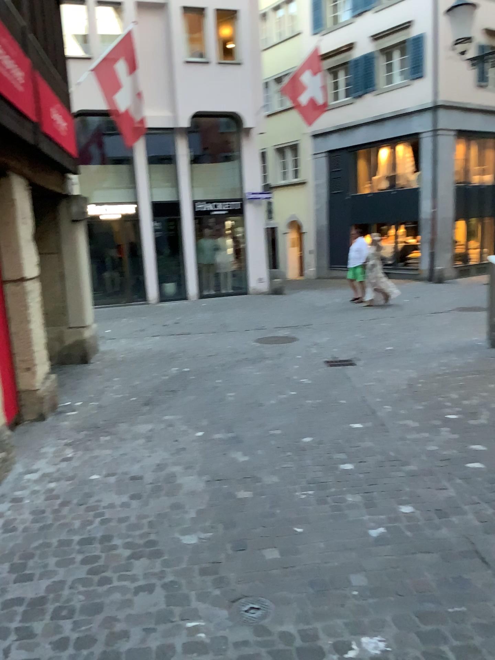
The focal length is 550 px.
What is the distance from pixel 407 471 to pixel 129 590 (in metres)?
1.93

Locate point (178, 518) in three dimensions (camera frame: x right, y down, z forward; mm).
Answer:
(-371, 1059, 2963)

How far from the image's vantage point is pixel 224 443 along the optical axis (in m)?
4.11

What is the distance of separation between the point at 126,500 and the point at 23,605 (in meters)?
1.00

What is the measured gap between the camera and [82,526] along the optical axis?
2.92 metres

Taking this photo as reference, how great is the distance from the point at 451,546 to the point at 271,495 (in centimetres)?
103

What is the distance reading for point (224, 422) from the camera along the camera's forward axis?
4590 millimetres

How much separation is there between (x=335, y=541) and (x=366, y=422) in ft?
6.20

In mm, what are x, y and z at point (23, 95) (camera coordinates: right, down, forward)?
(-1731, -1763, 4242)

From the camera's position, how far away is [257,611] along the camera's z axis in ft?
7.19

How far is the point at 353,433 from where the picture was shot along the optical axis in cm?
425

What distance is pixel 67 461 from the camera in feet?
12.7

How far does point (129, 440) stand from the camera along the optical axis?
13.9ft

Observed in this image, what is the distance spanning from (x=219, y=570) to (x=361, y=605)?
647 millimetres

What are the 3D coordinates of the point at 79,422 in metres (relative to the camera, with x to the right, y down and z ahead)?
(-1.44, 0.87, 4.74)

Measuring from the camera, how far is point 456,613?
2.12 meters

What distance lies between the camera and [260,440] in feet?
13.6
